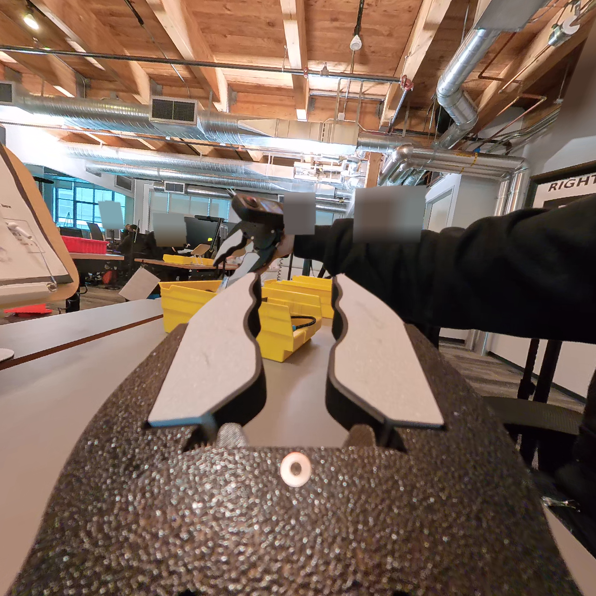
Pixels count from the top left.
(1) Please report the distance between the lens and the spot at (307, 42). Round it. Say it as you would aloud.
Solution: two hundred ninety-one centimetres
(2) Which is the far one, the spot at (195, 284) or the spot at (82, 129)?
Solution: the spot at (82, 129)
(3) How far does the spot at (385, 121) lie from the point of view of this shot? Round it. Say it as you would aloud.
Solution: three hundred sixty-four centimetres
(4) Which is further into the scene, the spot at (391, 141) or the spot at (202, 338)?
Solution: the spot at (391, 141)
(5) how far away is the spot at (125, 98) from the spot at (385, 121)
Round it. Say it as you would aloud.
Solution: four hundred twenty-three centimetres
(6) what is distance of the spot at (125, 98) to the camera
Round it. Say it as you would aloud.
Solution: four hundred fifteen centimetres
